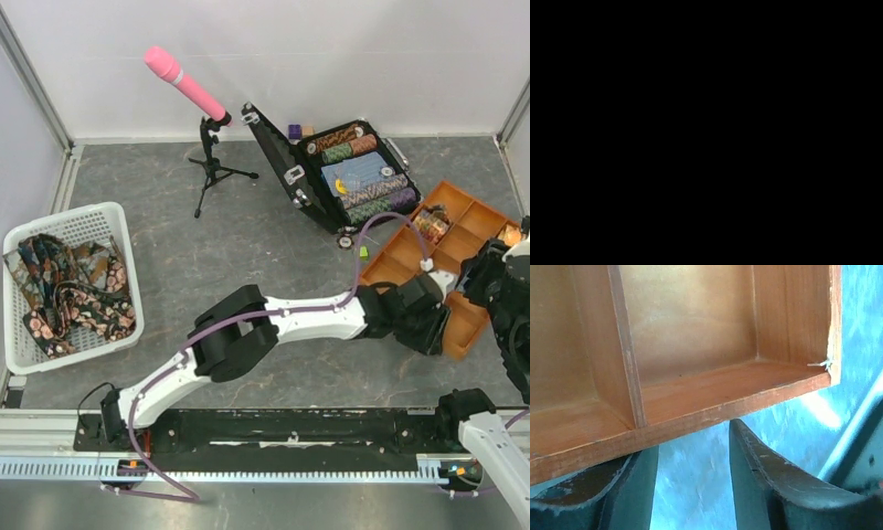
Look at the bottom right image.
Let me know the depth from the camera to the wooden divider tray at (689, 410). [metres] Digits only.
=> 0.111
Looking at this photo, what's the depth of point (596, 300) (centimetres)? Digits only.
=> 10.5
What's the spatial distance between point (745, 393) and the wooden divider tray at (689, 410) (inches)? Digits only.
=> 0.9
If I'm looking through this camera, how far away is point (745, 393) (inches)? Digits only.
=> 4.8
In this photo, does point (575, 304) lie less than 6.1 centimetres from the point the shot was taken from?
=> no
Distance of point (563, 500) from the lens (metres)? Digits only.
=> 0.065
